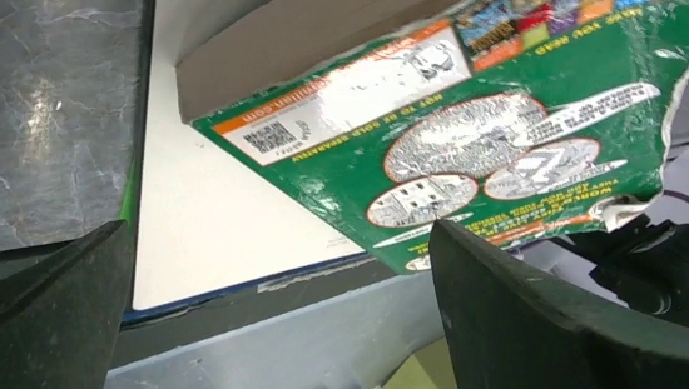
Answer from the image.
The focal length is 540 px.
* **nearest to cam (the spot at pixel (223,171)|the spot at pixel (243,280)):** spot at pixel (223,171)
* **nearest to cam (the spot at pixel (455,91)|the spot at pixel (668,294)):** spot at pixel (455,91)
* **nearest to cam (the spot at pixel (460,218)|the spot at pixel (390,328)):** spot at pixel (460,218)
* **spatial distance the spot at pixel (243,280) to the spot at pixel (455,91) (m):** 0.163
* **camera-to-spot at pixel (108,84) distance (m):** 0.147
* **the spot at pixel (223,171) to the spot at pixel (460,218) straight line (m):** 0.108
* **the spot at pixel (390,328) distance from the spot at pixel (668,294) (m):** 0.257
